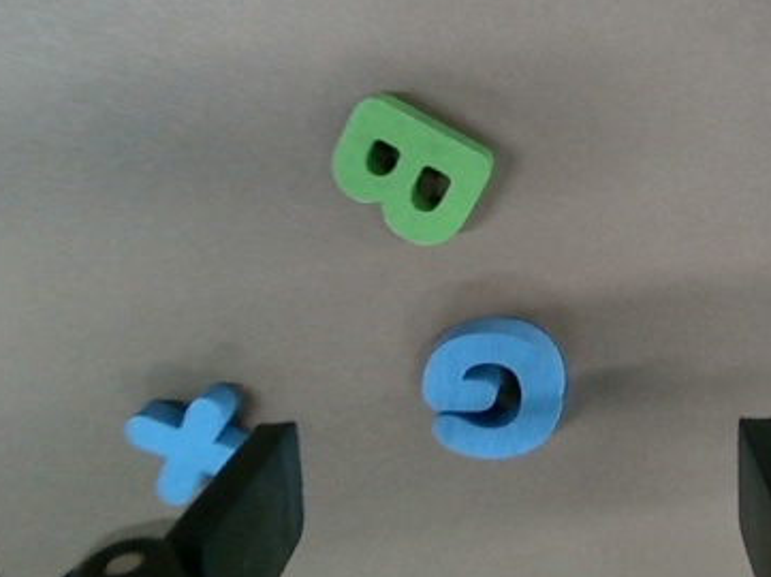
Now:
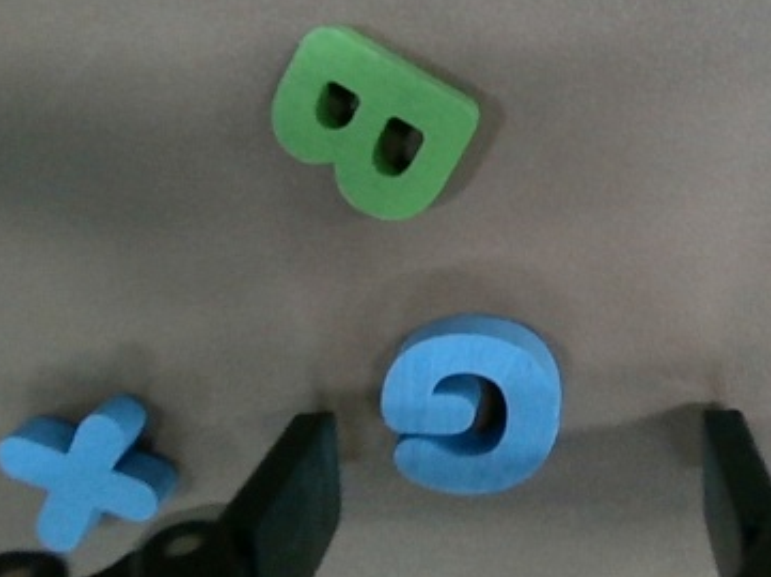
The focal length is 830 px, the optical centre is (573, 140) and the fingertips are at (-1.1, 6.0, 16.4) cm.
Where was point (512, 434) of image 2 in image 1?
[526, 411]
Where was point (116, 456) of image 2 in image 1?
[216, 431]
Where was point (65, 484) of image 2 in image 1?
[178, 453]
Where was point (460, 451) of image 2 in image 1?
[485, 425]
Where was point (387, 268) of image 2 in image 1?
[425, 281]
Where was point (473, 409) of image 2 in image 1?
[494, 391]
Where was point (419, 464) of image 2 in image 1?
[453, 435]
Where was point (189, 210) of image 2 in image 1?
[268, 238]
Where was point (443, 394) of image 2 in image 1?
[470, 379]
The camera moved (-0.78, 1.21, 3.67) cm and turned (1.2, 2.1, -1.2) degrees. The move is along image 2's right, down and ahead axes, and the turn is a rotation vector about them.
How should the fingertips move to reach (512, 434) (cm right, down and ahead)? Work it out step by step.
Same point in image 1: (526, 411)
Lens distortion: small
Corrected for the turn = (526, 411) rotated by (-1.2, -2.1, 1.2) degrees = (489, 430)
Shift in x = 489 - 512 = -23 px
Pixels from centre = 489 - 573 = -84 px
Depth = (focal length * move right - pixels from centre * move ahead) / shift = (830 * (-0.78) - (-84) * 3.67) / (-23) = (-647.4 - (-308.28)) / (-23) = -339.12 / (-23) = 14.7 cm
Right of the camera = (x - centre x) * depth / focal length = (512 - 573) * 14.7 / 830 = -1.1 cm
Down from the camera = (y - centre y) * depth / focal length = (434 - 140) * 14.7 / 830 = 5.2 cm
Offset = (right, down, depth) - fingertips = (-1.1, 5.2, 14.7) - (-1.1, 6.0, 16.4) = (0.0, -0.8, -1.7) cm
Between the fingers? yes
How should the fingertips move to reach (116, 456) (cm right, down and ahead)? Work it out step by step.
Same point in image 1: (216, 431)
Lens distortion: small
Corrected for the turn = (216, 431) rotated by (-1.2, -2.1, 1.2) degrees = (170, 448)
Shift in x = 170 - 116 = 54 px
Pixels from centre = 170 - 573 = -403 px
Depth = (focal length * move right - pixels from centre * move ahead) / shift = (830 * (-0.78) - (-403) * 3.67) / 54 = (-647.4 - (-1479.01)) / 54 = 831.61 / 54 = 15.4 cm
Right of the camera = (x - centre x) * depth / focal length = (116 - 573) * 15.4 / 830 = -8.5 cm
Down from the camera = (y - centre y) * depth / focal length = (456 - 140) * 15.4 / 830 = 5.9 cm
Offset = (right, down, depth) - fingertips = (-8.5, 5.9, 15.4) - (-1.1, 6.0, 16.4) = (-7.4, -0.1, -1.0) cm
Between the fingers? no
